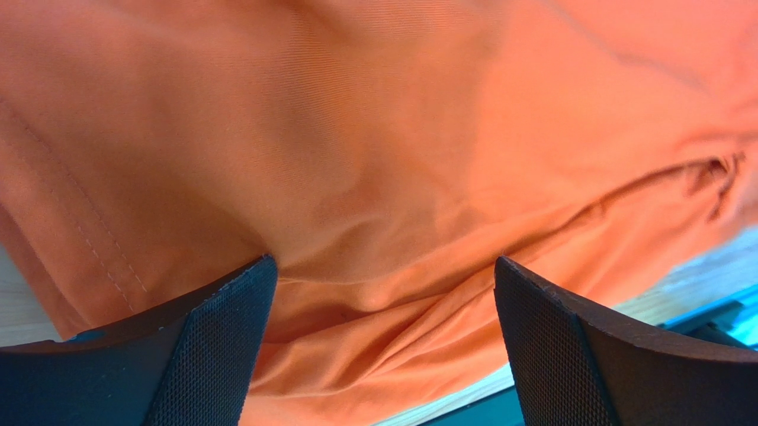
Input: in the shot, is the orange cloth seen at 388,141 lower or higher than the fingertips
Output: higher
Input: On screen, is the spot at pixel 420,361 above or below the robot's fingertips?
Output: below
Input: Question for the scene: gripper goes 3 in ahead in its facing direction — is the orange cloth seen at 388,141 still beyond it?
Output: no
